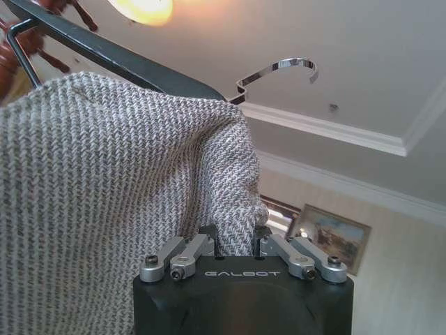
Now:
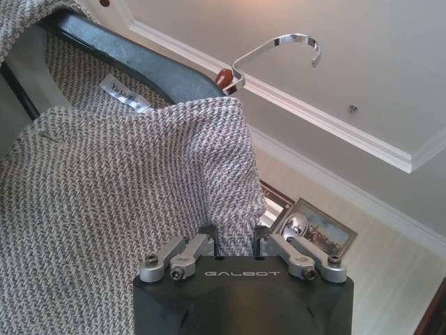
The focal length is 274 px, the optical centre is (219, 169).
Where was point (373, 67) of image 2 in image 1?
[341, 65]
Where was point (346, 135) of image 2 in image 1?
[334, 134]
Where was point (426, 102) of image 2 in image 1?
[401, 87]
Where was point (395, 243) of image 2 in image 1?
[411, 228]
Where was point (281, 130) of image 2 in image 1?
[271, 143]
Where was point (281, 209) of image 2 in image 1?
[289, 219]
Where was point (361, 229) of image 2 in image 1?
[374, 221]
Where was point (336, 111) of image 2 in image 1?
[318, 113]
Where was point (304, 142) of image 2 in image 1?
[295, 149]
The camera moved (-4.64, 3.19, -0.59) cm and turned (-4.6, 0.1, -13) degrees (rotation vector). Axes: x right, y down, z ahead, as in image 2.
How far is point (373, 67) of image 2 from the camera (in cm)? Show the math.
Same point in image 1: (341, 65)
Lens distortion: small
Corrected for the turn = (341, 65) rotated by (4.6, -0.1, 13) degrees = (367, 71)
Parallax in x = 367 - 373 = -6 px, too small to triangulate
Depth ~ 198.8 cm
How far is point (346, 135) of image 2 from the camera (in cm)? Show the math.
Same point in image 1: (334, 134)
Lens distortion: small
Corrected for the turn = (334, 134) rotated by (4.6, -0.1, 13) degrees = (342, 139)
Parallax in x = 342 - 346 = -4 px, too small to triangulate
Depth ~ 278.2 cm
